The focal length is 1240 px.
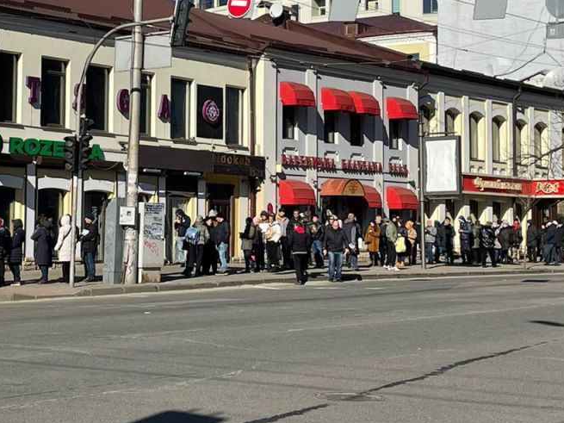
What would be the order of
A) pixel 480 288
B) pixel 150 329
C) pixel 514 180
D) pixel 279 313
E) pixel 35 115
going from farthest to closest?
pixel 514 180, pixel 35 115, pixel 480 288, pixel 279 313, pixel 150 329

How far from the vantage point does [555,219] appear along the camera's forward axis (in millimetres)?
58987

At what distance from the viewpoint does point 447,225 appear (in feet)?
148

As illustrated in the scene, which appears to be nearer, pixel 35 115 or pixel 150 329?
pixel 150 329

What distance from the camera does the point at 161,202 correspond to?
38.1 m

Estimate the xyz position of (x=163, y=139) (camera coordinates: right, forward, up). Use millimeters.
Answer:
(-3715, 38659, 2231)

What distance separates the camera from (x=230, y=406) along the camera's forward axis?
1047 centimetres

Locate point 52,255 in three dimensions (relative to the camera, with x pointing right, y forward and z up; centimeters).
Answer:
(-607, 3269, -116)

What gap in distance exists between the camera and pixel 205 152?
39702 mm

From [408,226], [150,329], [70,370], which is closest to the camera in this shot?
[70,370]

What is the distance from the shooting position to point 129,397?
1076 cm

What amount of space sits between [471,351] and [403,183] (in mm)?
34028

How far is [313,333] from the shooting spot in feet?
54.7

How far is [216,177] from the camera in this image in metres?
40.5

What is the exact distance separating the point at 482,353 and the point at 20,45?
22.7 meters

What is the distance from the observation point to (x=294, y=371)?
1276 centimetres

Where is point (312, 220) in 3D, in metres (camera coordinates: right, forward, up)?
(0.95, 39.32, -0.27)

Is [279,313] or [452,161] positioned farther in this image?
[452,161]

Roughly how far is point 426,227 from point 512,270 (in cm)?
857

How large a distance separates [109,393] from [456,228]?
42.2m

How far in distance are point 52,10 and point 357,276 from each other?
11493mm

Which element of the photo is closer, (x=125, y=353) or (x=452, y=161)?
(x=125, y=353)

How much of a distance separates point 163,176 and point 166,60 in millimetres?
10163
